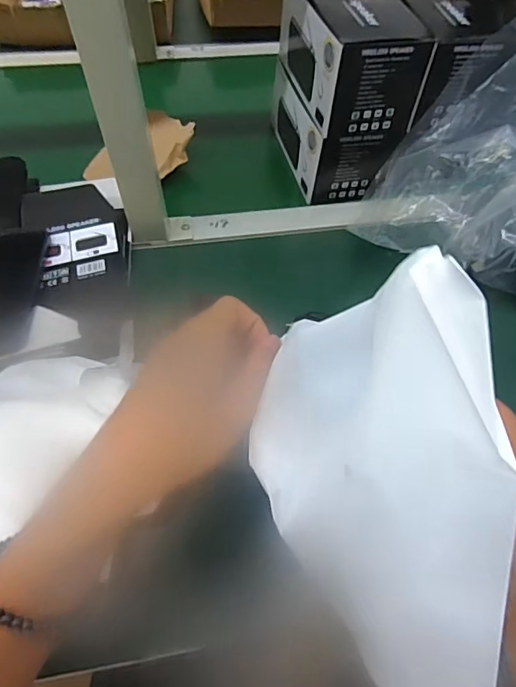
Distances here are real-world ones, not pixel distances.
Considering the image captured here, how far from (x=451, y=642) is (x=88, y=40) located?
0.447 metres

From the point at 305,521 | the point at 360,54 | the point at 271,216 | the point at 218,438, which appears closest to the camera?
the point at 305,521

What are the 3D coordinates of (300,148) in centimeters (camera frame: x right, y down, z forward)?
(5.5, -25.3, 59.8)

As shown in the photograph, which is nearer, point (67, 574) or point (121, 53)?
point (67, 574)

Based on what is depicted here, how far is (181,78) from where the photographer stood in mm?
953

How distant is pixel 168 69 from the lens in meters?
0.858

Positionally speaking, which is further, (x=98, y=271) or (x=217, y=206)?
(x=217, y=206)

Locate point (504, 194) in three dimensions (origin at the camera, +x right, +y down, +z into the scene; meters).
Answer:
(0.237, -0.144, 0.438)

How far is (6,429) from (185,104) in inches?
32.49

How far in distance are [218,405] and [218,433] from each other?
1.7cm

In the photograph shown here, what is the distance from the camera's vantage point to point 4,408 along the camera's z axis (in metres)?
0.408

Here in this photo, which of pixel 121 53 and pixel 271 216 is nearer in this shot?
pixel 121 53

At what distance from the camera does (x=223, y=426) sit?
29.0 cm

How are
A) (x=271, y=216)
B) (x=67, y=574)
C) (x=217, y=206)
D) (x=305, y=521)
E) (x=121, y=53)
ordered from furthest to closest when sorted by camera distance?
(x=217, y=206) → (x=271, y=216) → (x=121, y=53) → (x=67, y=574) → (x=305, y=521)

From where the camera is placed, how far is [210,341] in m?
0.291

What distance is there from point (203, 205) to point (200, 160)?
0.064 m

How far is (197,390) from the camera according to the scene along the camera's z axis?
0.285 m

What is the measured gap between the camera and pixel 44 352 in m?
0.421

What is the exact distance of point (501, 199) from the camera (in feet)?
1.441

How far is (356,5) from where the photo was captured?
19.04 inches

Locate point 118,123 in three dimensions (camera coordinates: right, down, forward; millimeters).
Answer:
(-128, -204, 430)

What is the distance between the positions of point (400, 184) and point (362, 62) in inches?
5.19

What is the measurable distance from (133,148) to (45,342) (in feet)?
0.664
